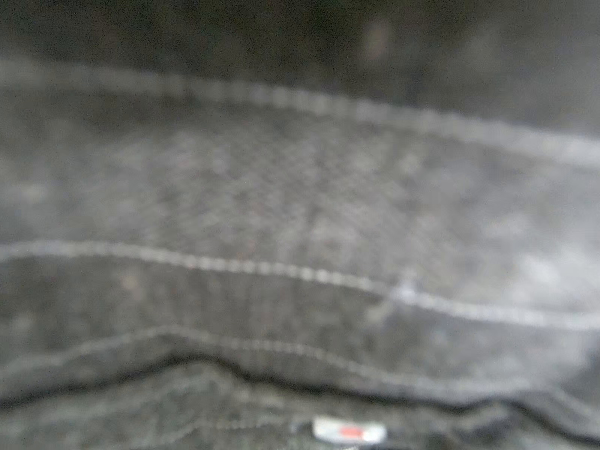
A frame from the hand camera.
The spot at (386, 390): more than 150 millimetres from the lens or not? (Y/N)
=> N
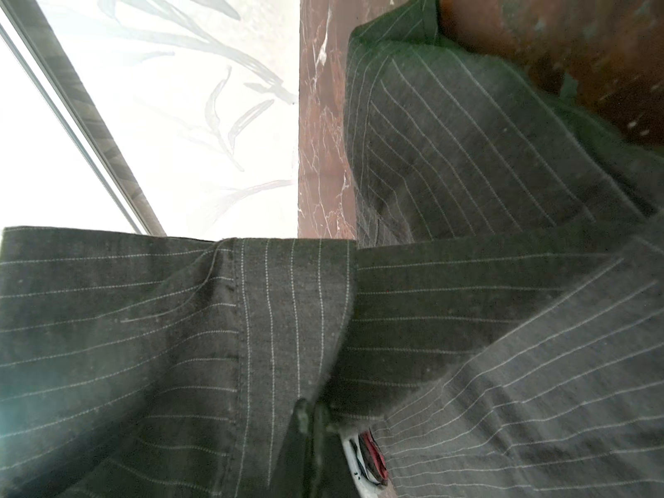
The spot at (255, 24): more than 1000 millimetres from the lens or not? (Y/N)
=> N
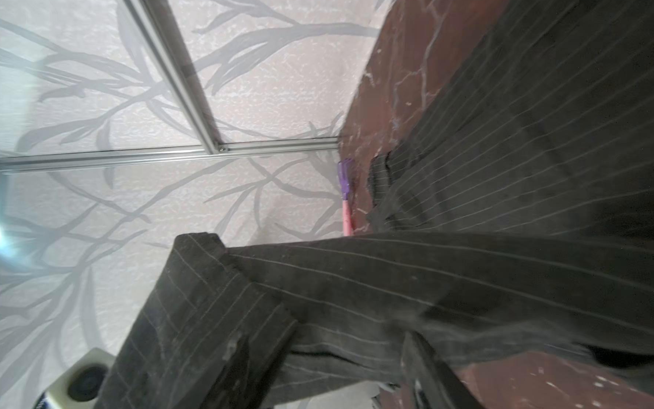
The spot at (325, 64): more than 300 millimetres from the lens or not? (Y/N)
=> Y
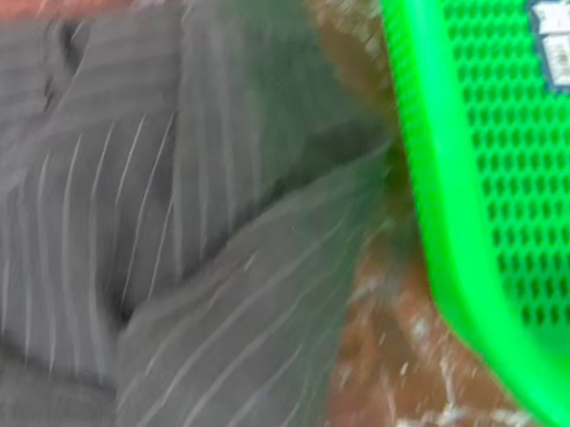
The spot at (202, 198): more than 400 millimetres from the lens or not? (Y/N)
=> N
